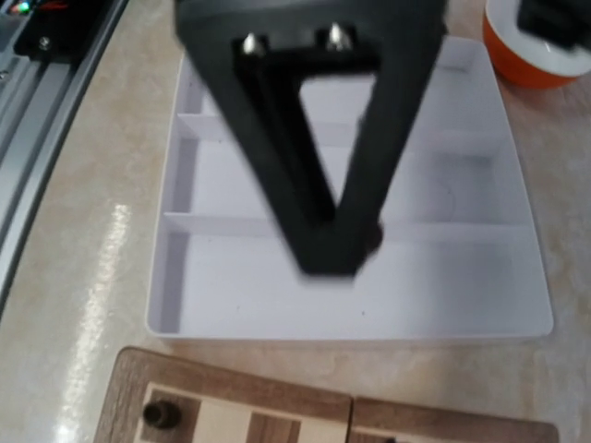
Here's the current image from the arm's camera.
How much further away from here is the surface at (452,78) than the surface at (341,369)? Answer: 117 millimeters.
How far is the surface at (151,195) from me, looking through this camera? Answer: 341 millimeters.
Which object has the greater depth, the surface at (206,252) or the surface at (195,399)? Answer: The surface at (206,252).
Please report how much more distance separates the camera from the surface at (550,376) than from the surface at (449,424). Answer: 43 millimeters.
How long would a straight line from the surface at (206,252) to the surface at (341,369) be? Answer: 122 millimeters.
